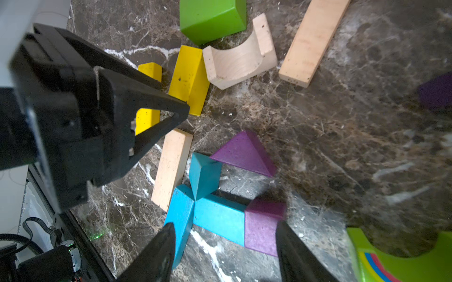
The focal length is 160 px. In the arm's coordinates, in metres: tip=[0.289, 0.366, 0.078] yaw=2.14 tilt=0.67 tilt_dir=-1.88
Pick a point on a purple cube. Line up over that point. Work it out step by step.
Purple cube: at (264, 213)
Where the gripper would land: (246, 208)
Offset right in the picture ≈ 0.015 m
Offset up in the picture ≈ -0.001 m
Picture right, in the arm's axes = (cos(yaw), sin(yaw)) = (cos(2.14), sin(2.14)) = (-0.539, 0.842)
Picture up, in the arm's axes = (-sin(yaw), cos(yaw)) = (-0.842, -0.539)
Move = offset right × picture right + offset up × picture up = 0.015 × (-0.539, 0.842) + (-0.001) × (-0.842, -0.539) = (-0.007, 0.013) m
New position = tip + move = (0.289, 0.366) + (-0.007, 0.013) = (0.282, 0.379) m
Distance to move = √((-0.007)² + 0.013²) = 0.015 m
Lined up before moving (within 0.02 m)? 0.015 < 0.02, so yes
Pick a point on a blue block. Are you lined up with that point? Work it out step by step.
Blue block: at (219, 213)
Where the gripper would land: (246, 208)
Offset right in the picture ≈ -0.032 m
Offset up in the picture ≈ -0.015 m
Picture right, in the arm's axes = (cos(yaw), sin(yaw)) = (cos(2.14), sin(2.14)) = (-0.539, 0.842)
Picture up, in the arm's axes = (-sin(yaw), cos(yaw)) = (-0.842, -0.539)
Move = offset right × picture right + offset up × picture up = -0.032 × (-0.539, 0.842) + (-0.015) × (-0.842, -0.539) = (0.030, -0.019) m
New position = tip + move = (0.289, 0.366) + (0.030, -0.019) = (0.319, 0.347) m
Distance to move = √(0.030² + (-0.019)²) = 0.036 m
Lined up (within 0.02 m)? 0.036 ≥ 0.02, so no
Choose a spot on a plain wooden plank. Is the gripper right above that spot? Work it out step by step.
Plain wooden plank: at (325, 12)
Where the gripper would land: (246, 208)
Offset right in the picture ≈ 0.058 m
Offset up in the picture ≈ 0.140 m
Picture right, in the arm's axes = (cos(yaw), sin(yaw)) = (cos(2.14), sin(2.14)) = (-0.539, 0.842)
Picture up, in the arm's axes = (-sin(yaw), cos(yaw)) = (-0.842, -0.539)
Move = offset right × picture right + offset up × picture up = 0.058 × (-0.539, 0.842) + 0.140 × (-0.842, -0.539) = (-0.149, -0.027) m
New position = tip + move = (0.289, 0.366) + (-0.149, -0.027) = (0.140, 0.339) m
Distance to move = √((-0.149)² + (-0.027)²) = 0.151 m
Lined up (within 0.02 m)? 0.151 ≥ 0.02, so no
